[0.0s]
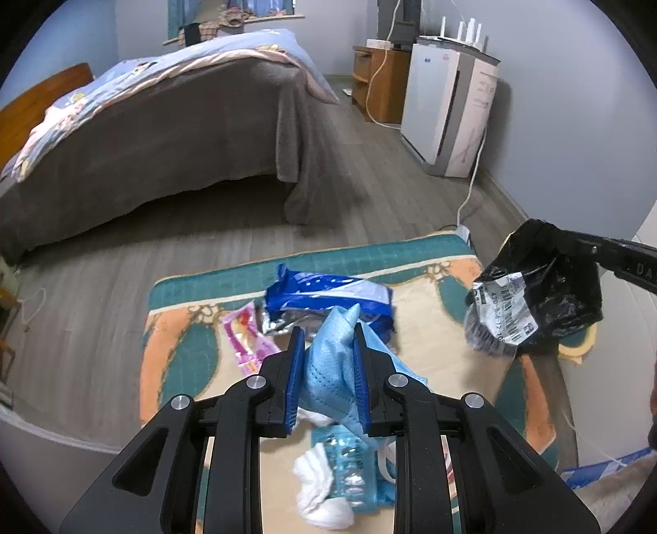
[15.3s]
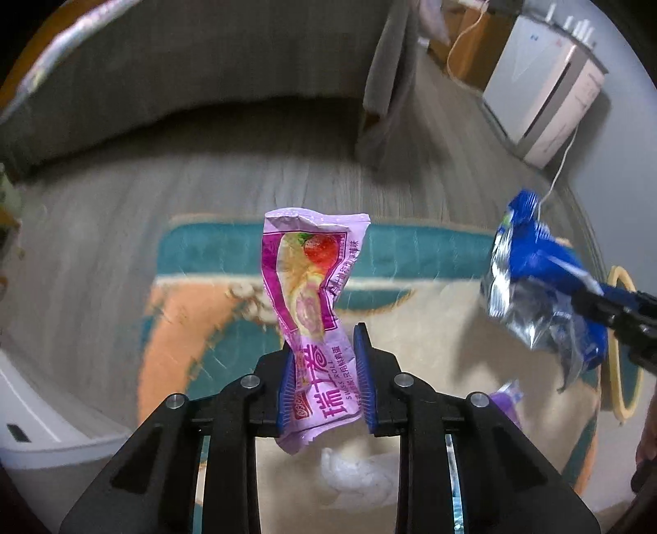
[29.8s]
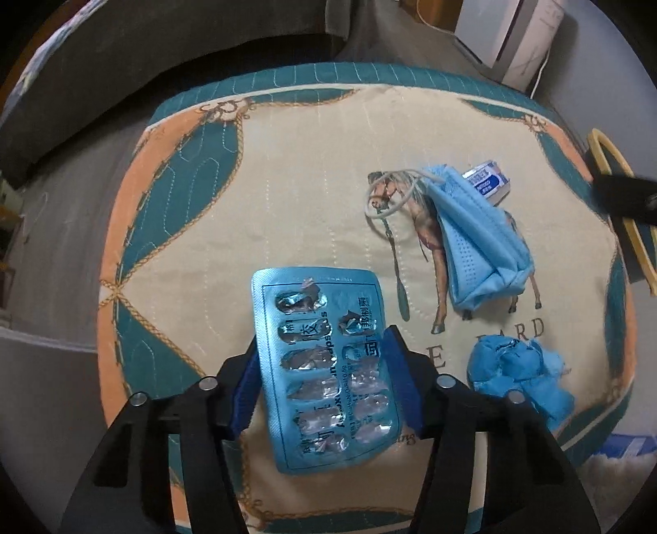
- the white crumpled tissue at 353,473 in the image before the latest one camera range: 0.141 metres
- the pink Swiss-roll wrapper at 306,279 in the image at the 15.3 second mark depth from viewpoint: 0.106 metres
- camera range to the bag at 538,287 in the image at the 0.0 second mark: 0.166 metres
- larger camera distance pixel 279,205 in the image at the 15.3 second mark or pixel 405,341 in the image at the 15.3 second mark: Pixel 279,205 in the image at the 15.3 second mark
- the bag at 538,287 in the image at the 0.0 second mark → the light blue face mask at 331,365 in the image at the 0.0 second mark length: 0.197 metres
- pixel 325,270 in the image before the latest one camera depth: 0.105 metres
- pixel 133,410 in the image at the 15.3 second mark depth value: 0.313 metres
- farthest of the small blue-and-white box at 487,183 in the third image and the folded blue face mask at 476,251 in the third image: The small blue-and-white box
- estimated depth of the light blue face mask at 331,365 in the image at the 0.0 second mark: 0.095 metres
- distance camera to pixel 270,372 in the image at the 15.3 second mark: 0.083 metres
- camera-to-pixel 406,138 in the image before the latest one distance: 0.640 metres
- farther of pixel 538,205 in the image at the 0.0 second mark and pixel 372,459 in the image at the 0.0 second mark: Pixel 538,205 in the image at the 0.0 second mark
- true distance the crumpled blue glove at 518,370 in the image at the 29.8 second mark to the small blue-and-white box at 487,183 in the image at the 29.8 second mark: 0.127 metres
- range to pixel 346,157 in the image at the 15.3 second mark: 0.577 metres
